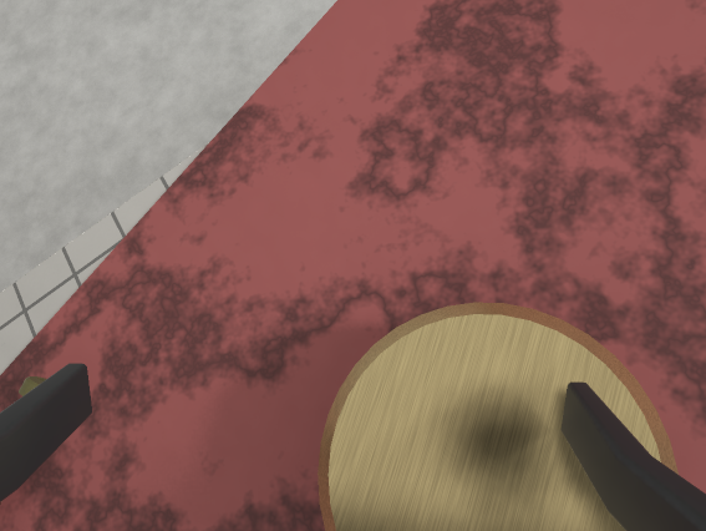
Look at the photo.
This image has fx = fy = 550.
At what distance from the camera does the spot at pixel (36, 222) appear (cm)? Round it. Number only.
123
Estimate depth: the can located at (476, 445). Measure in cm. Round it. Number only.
13
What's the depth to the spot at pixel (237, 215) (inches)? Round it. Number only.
8
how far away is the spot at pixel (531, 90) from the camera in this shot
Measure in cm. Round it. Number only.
19
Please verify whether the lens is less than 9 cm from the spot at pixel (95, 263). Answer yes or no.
no
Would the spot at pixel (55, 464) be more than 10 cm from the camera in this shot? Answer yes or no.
yes
